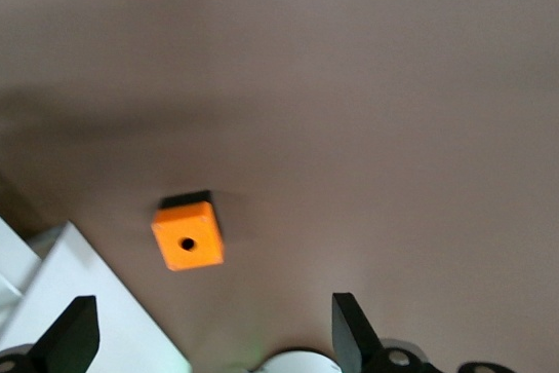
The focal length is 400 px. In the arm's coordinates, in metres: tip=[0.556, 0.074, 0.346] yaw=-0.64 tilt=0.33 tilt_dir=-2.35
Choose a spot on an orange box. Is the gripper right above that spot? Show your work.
Orange box: at (185, 224)
Spot straight below the gripper: (242, 79)
Error right in the image ≈ -0.073 m
Error up in the image ≈ -0.169 m
Image right, in the arm's axes = (cos(yaw), sin(yaw)) = (cos(-0.64), sin(-0.64)) = (0.802, -0.597)
Image up, in the arm's axes = (-sin(yaw), cos(yaw)) = (0.597, 0.802)
Move = error right × image right + error up × image up = -0.073 × (0.802, -0.597) + (-0.169) × (0.597, 0.802) = (-0.159, -0.092) m
New position = tip + move = (0.556, 0.074) + (-0.159, -0.092) = (0.397, -0.018) m
Distance to move = √((-0.159)² + (-0.092)²) = 0.184 m
Lined up (within 0.02 m)? 0.184 ≥ 0.02, so no
